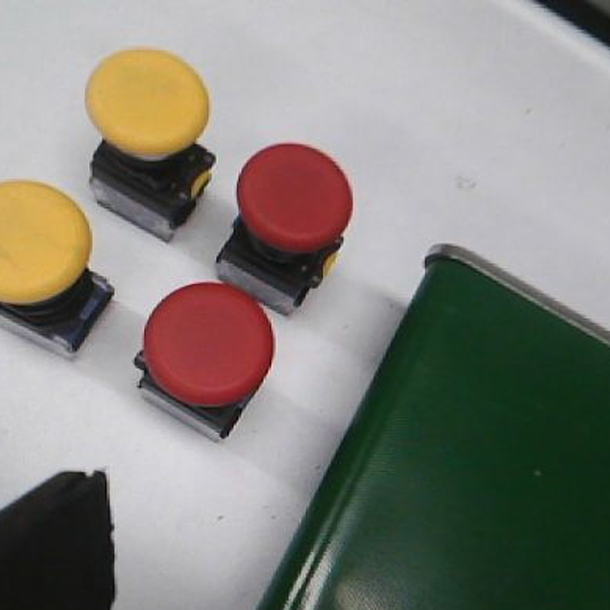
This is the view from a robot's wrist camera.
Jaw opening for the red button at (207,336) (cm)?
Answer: about 3.7 cm
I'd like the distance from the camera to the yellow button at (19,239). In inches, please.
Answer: about 8.8 in
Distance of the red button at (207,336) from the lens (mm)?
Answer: about 226 mm
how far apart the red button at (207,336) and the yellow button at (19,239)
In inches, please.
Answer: about 2.4 in
